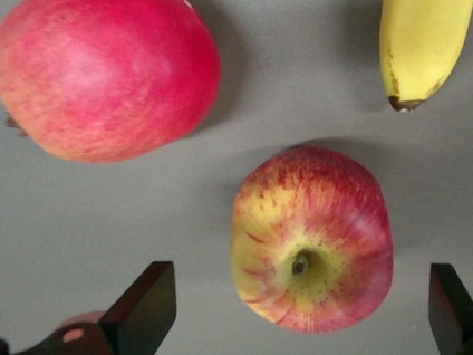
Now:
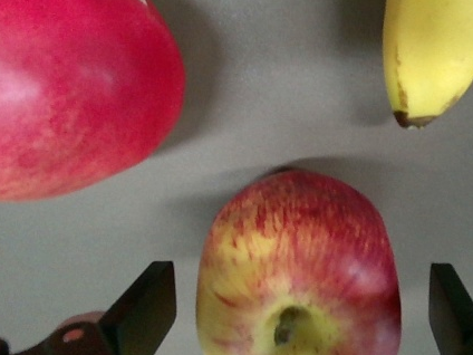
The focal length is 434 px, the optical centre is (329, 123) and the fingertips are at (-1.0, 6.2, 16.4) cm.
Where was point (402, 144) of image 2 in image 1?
[396, 127]
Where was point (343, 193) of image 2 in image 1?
[346, 162]
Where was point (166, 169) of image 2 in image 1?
[201, 146]
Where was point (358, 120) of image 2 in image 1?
[360, 107]
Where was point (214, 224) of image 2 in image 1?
[243, 186]
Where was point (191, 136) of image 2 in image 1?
[222, 120]
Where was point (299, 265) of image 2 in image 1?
[312, 211]
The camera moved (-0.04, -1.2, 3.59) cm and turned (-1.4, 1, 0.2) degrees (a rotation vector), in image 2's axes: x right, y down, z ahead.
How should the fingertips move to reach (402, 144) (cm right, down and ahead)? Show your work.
Same point in image 1: (396, 127)
Lens distortion: small
Without the rotation = (396, 127) rotated by (1.4, -1, -0.2) degrees = (388, 116)
Shift in y = 116 - 144 = -28 px
Pixels from centre = 116 - 123 = -7 px
Depth = (focal length * move down - pixels from centre * move ahead) / shift = (434 * (-1.2) - (-7) * 3.59) / (-28) = (-520.8 - (-25.13)) / (-28) = -495.67 / (-28) = 17.7 cm
Right of the camera = (x - centre x) * depth / focal length = (402 - 329) * 17.7 / 434 = 3.0 cm
Down from the camera = (y - centre y) * depth / focal length = (144 - 123) * 17.7 / 434 = 0.9 cm
Offset = (right, down, depth) - fingertips = (3.0, 0.9, 17.7) - (-1.0, 6.2, 16.4) = (4.0, -5.3, 1.3) cm
Between the fingers? no
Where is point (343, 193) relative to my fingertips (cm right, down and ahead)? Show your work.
Same point in image 1: (346, 162)
Lens distortion: small
Without the rotation = (346, 162) rotated by (1.4, -1, -0.2) degrees = (339, 151)
Shift in y = 151 - 193 = -42 px
Pixels from centre = 151 - 123 = 28 px
Depth = (focal length * move down - pixels from centre * move ahead) / shift = (434 * (-1.2) - 28 * 3.59) / (-42) = (-520.8 - 100.52) / (-42) = -621.32 / (-42) = 14.8 cm
Right of the camera = (x - centre x) * depth / focal length = (343 - 329) * 14.8 / 434 = 0.5 cm
Down from the camera = (y - centre y) * depth / focal length = (193 - 123) * 14.8 / 434 = 2.4 cm
Offset = (right, down, depth) - fingertips = (0.5, 2.4, 14.8) - (-1.0, 6.2, 16.4) = (1.5, -3.8, -1.6) cm
Between the fingers? no
